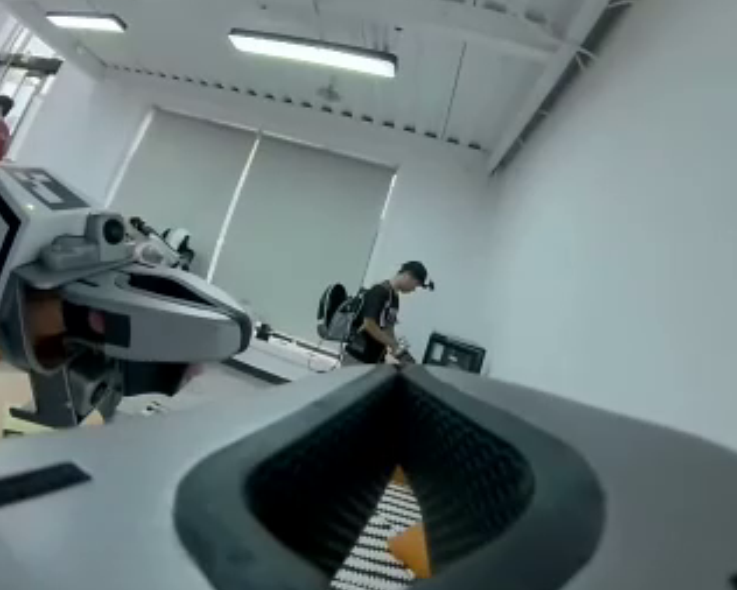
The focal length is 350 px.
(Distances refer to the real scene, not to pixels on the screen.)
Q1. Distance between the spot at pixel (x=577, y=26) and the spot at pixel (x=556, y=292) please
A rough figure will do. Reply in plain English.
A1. About 1.3 metres.

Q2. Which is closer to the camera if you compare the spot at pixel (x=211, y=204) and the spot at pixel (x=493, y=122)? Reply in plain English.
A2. Should be the spot at pixel (x=493, y=122).

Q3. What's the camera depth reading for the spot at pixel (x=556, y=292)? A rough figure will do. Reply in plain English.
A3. About 1.5 metres.

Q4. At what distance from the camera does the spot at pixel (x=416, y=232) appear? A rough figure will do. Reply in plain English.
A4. I'd estimate 3.4 metres.

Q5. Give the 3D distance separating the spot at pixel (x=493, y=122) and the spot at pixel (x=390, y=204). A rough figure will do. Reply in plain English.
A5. It comes to 1.3 metres.

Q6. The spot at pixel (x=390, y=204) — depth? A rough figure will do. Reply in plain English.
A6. 3.4 metres from the camera.

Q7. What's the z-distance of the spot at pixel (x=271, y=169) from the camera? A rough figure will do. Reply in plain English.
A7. Maybe 3.7 metres.

